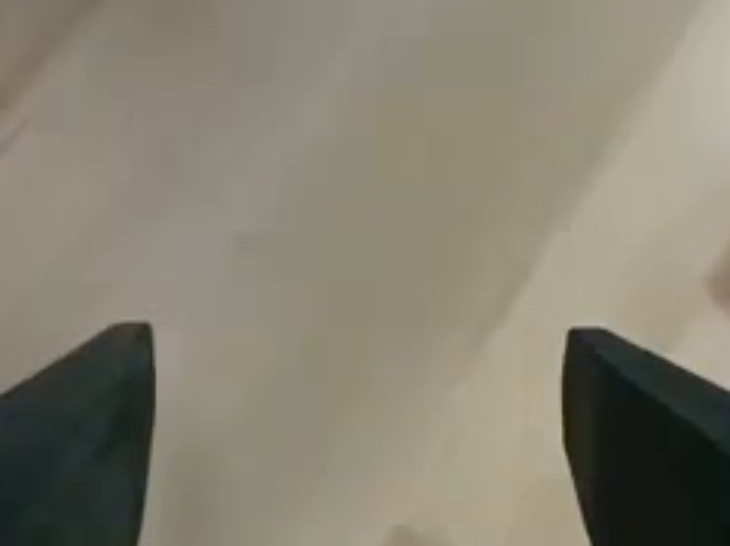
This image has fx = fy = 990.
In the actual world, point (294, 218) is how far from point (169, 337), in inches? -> 1
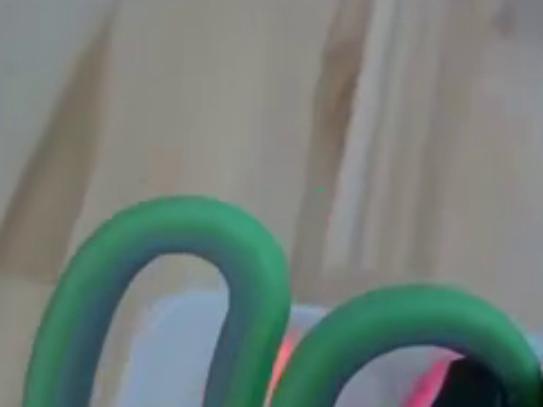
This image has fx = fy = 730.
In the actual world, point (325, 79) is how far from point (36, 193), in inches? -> 5
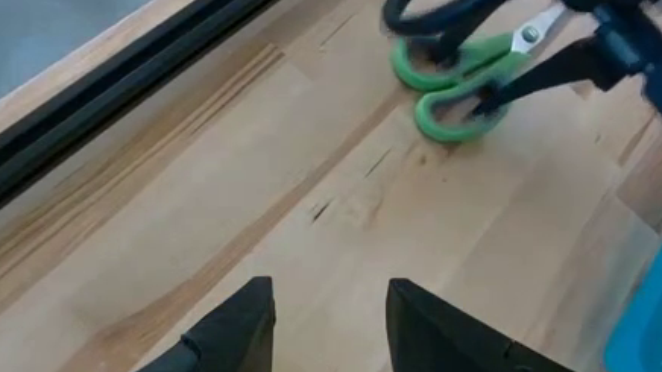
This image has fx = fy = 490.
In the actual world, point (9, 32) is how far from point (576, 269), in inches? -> 46
